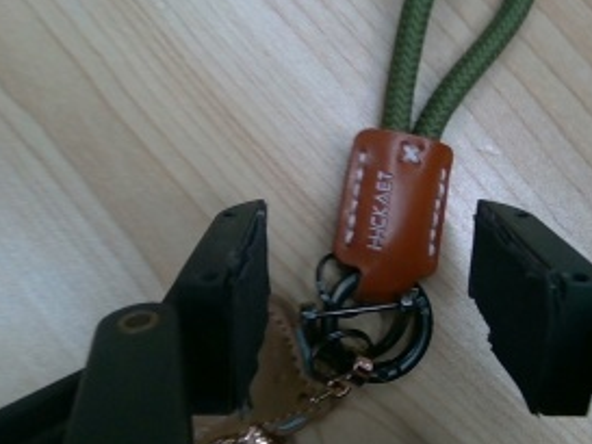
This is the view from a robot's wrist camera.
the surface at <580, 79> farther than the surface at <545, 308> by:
50 mm
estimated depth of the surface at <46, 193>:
126 mm
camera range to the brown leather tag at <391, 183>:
108 mm
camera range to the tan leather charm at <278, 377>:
115 mm
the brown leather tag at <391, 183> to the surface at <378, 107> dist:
25 mm
